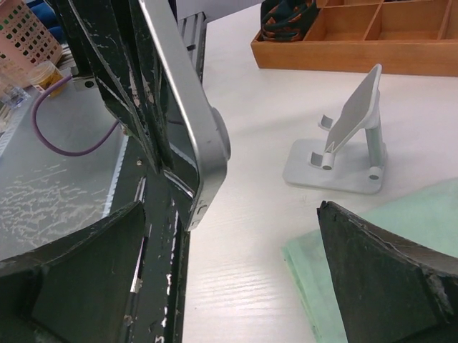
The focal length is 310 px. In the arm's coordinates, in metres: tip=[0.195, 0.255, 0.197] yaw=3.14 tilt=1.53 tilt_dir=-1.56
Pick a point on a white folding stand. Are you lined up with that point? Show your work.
White folding stand: pixel (344, 168)
Going straight down, the gripper lands at: (297, 303)
Gap right in the picture ≈ 0.072 m
Gap up in the picture ≈ 0.142 m
Picture right, in the arm's axes = (cos(yaw), sin(yaw)) = (cos(3.14), sin(3.14)) = (-1.000, 0.002)
Picture up, in the arm's axes = (-sin(yaw), cos(yaw)) = (-0.002, -1.000)
Move = gap right × picture right + gap up × picture up = 0.072 × (-1.000, 0.002) + 0.142 × (-0.002, -1.000) = (-0.072, -0.142) m
Goal = tip + move = (0.195, 0.255) + (-0.072, -0.142) = (0.123, 0.113) m
Distance to move = √((-0.072)² + (-0.142)²) = 0.159 m
Lined up (within 0.02 m)? 0.159 ≥ 0.02, so no
